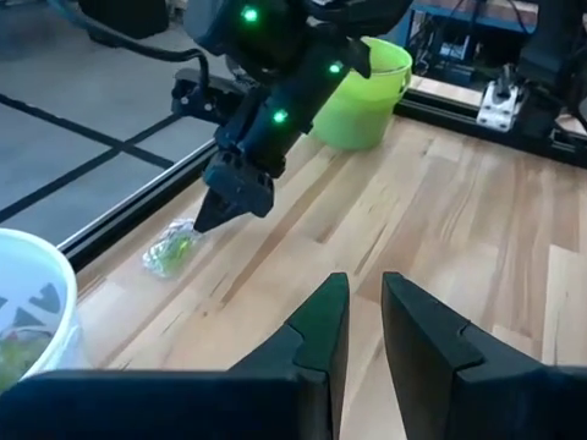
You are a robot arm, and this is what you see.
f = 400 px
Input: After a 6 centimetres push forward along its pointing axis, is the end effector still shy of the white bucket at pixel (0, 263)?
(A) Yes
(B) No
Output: A
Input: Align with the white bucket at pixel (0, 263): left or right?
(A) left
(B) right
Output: A
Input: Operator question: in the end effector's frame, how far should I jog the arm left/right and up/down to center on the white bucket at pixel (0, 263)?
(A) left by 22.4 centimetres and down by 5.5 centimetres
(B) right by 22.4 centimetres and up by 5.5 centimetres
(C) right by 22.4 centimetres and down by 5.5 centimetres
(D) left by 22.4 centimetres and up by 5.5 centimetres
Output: A
